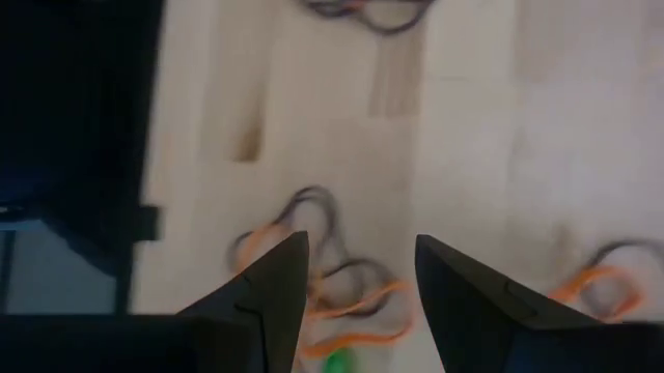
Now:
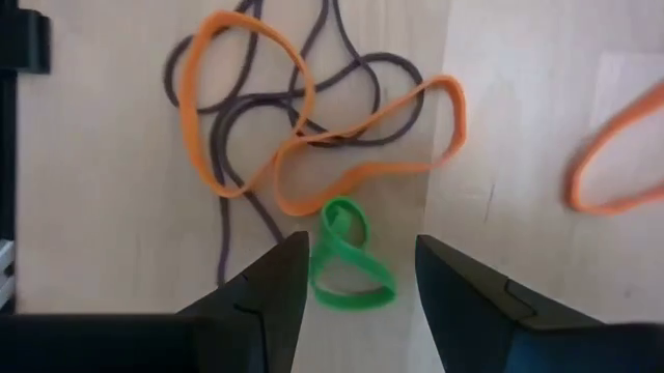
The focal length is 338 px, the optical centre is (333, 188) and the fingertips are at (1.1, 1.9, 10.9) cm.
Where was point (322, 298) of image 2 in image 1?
out of view
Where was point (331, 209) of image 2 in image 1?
[331, 359]
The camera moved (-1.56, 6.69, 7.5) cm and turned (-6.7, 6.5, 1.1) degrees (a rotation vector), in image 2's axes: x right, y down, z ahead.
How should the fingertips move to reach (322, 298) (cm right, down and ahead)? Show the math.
In image 1: out of view, so can't triangulate
Depth by eye: about 12.5 cm
Right of the camera = (x - centre x) * depth / focal length = (322 - 333) * 12.5 / 338 = -0.4 cm
Down from the camera = (y - centre y) * depth / focal length = (298 - 188) * 12.5 / 338 = 4.1 cm
Offset = (right, down, depth) - fingertips = (-0.4, 4.1, 12.5) - (1.1, 1.9, 10.9) = (-1.5, 2.2, 1.6) cm
Between the fingers? no
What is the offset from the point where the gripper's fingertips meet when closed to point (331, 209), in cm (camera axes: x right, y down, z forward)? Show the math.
In image 1: (331, 359)
Lens distortion: small
Corrected for the turn = (331, 359) rotated by (6.7, -6.5, -1.1) degrees = (296, 313)
Disparity in y = 313 - 209 = 104 px
Pixels from centre = 313 - 188 = 125 px
Depth = (focal length * move down - pixels from centre * move ahead) / disparity = (338 * 6.69 - 125 * 7.5) / 104 = (2261.22 - 937.5) / 104 = 1323.72 / 104 = 12.7 cm
Right of the camera = (x - centre x) * depth / focal length = (331 - 333) * 12.7 / 338 = -0.1 cm
Down from the camera = (y - centre y) * depth / focal length = (209 - 188) * 12.7 / 338 = 0.8 cm
Offset = (right, down, depth) - fingertips = (-0.1, 0.8, 12.7) - (1.1, 1.9, 10.9) = (-1.2, -1.1, 1.8) cm
Between the fingers? no
